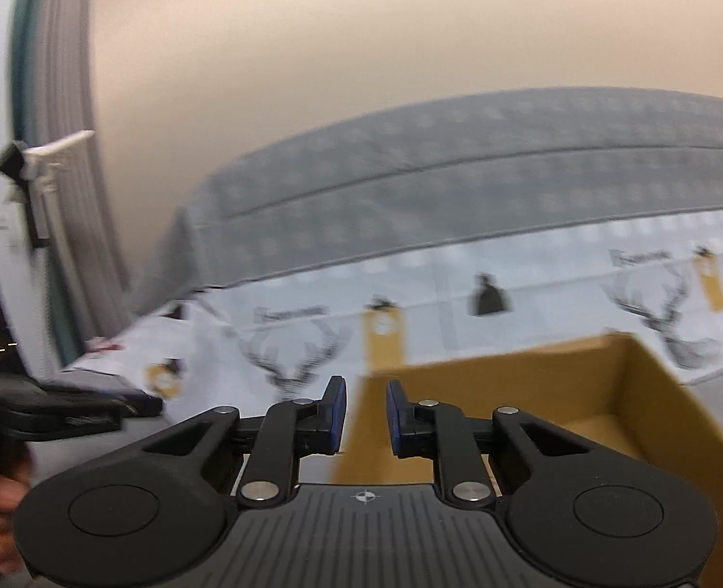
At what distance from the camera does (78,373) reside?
399 mm

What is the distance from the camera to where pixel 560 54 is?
56.4 centimetres

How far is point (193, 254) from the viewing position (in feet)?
2.133

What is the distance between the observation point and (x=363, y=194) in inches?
23.13

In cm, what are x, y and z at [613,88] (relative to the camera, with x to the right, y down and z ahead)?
(46.8, -38.9, 46.5)

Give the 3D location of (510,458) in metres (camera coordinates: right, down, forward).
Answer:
(0.034, 0.038, 0.072)

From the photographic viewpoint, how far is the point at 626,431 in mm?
281

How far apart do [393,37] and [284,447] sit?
2.698ft

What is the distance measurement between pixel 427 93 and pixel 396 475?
69.9 centimetres

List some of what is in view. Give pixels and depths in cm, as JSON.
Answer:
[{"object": "deer-print cover", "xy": [466, 307], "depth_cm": 52.9}]

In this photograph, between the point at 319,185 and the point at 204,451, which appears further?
the point at 319,185

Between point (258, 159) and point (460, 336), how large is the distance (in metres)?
0.483

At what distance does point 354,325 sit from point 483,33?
26.43 inches

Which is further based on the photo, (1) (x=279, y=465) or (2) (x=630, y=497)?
(1) (x=279, y=465)

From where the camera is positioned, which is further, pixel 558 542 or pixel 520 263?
pixel 520 263

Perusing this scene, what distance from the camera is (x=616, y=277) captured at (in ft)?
1.563

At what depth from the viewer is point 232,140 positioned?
776 millimetres

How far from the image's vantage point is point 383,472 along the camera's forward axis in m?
0.341
